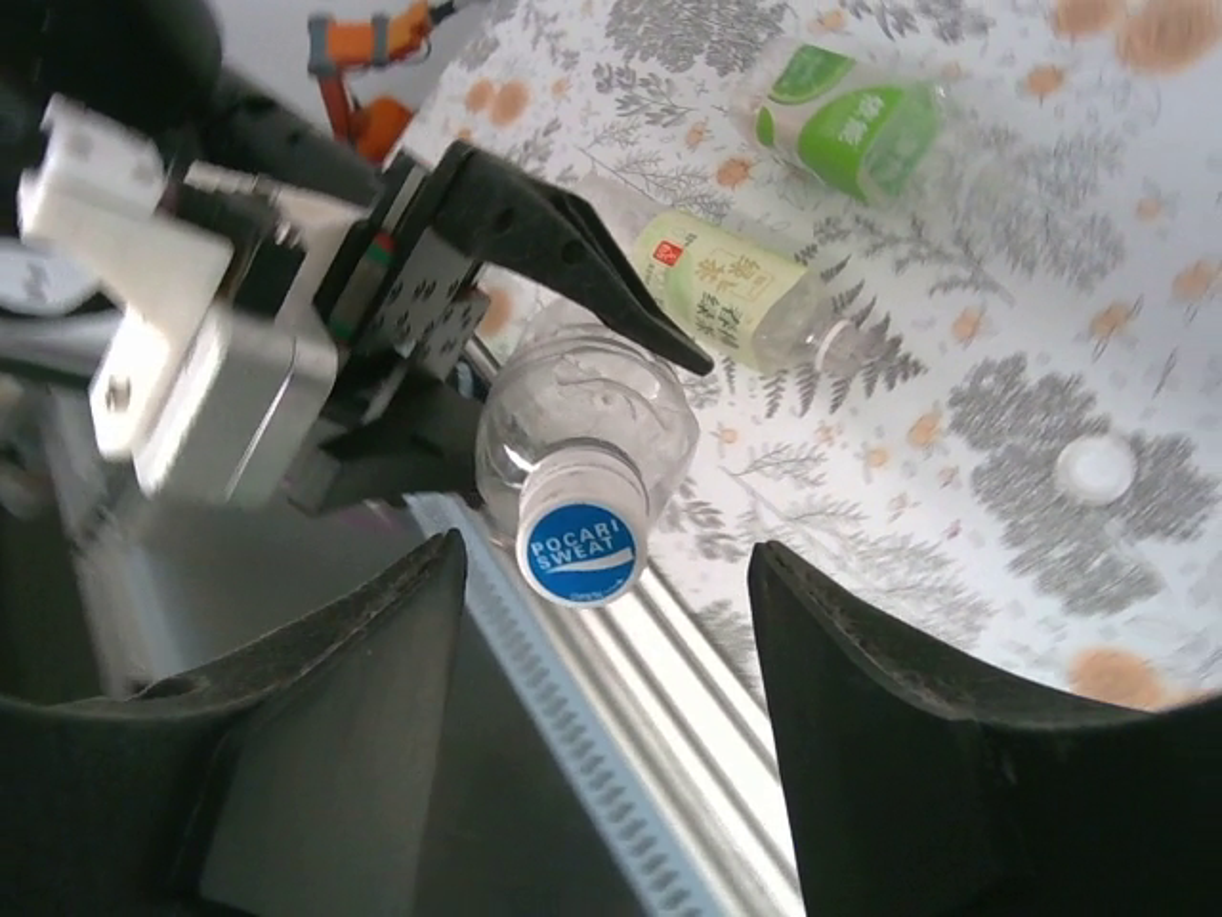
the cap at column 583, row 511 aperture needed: 1.1 in
